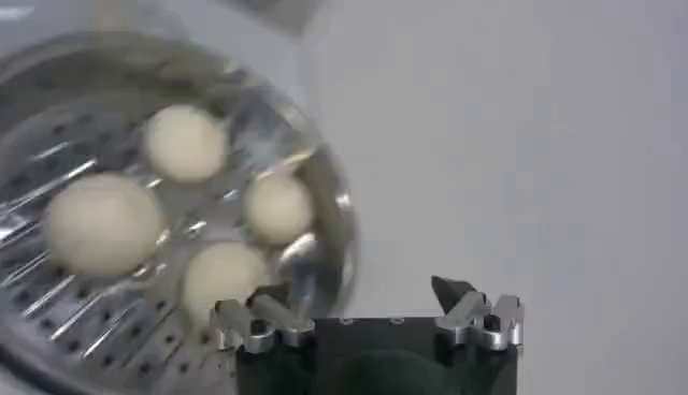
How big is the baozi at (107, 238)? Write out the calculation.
Real size ~ 7.4 cm
Endpoints: (90, 176), (118, 274)
Apparent size = sqrt((118 - 90)**2 + (274 - 176)**2) = 102 px
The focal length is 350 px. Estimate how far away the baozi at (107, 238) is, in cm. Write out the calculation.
Distance from the camera = focal length * real size / apparent size = 350 * 7.4 / 102 = 25.4 cm
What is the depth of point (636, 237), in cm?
32.1
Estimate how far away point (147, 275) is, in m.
0.282
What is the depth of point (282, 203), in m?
0.352
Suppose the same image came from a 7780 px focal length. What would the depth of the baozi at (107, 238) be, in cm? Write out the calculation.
Distance from the camera = focal length * real size / apparent size = 7780 * 7.4 / 102 = 564.4 cm
